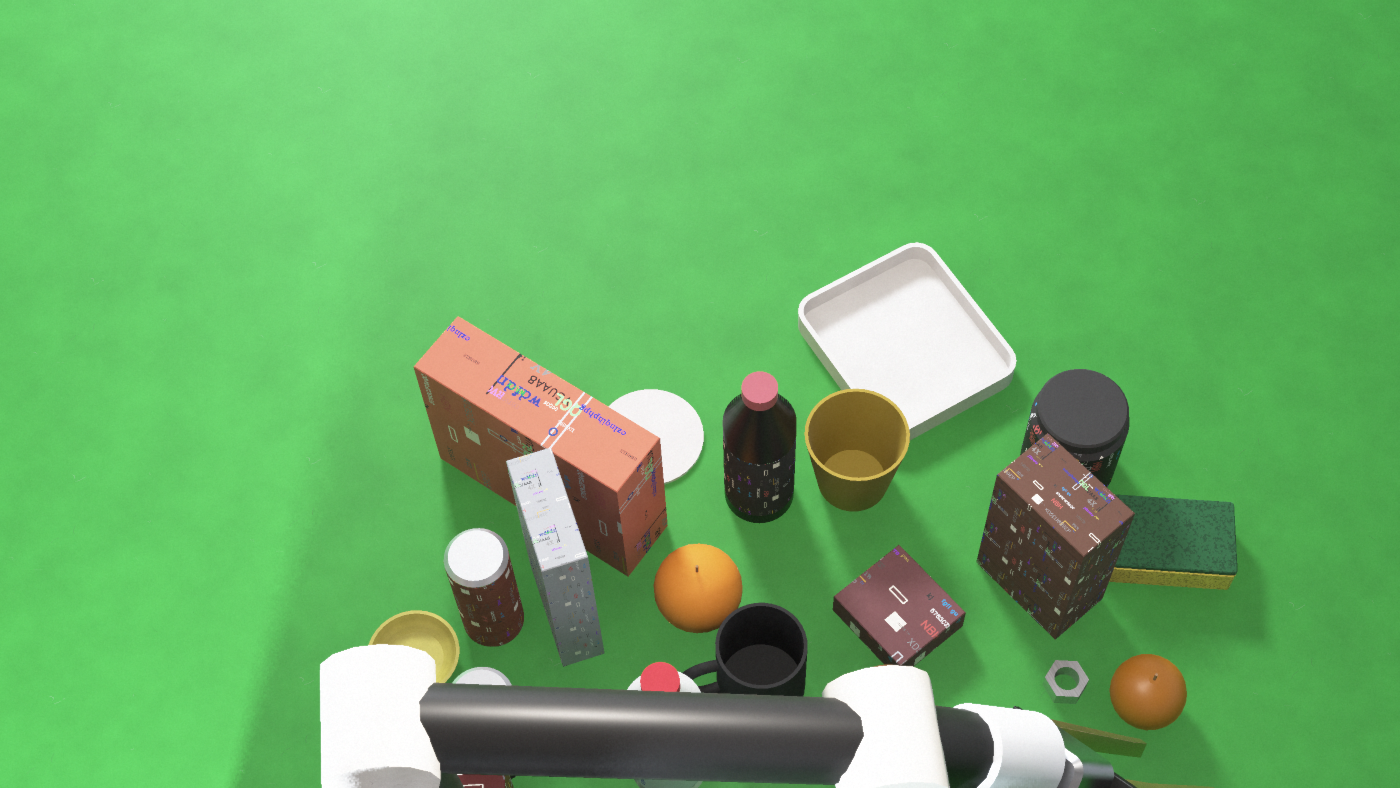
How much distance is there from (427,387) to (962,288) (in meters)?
0.52

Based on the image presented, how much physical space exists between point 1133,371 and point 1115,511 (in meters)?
0.29

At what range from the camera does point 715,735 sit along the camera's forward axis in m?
1.14

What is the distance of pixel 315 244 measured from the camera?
1913 mm

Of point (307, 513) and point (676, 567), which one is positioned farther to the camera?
point (307, 513)

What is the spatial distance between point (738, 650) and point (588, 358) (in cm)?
32.7

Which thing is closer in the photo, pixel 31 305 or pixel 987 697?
pixel 987 697

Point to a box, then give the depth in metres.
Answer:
(898,610), 1.675 metres

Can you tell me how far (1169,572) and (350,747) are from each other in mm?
848

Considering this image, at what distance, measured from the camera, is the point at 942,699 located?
5.468 ft

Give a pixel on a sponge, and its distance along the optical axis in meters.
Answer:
[1178, 543], 1.693 meters

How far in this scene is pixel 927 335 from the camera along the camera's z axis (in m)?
1.84

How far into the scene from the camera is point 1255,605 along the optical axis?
5.586 feet

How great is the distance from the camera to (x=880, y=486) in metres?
1.71

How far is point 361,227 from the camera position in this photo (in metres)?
1.92

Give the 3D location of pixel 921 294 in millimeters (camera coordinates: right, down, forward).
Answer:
(210, -94, 1864)

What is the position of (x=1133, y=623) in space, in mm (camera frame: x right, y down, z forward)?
(375, 198, 1697)

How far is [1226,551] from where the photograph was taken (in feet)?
5.54
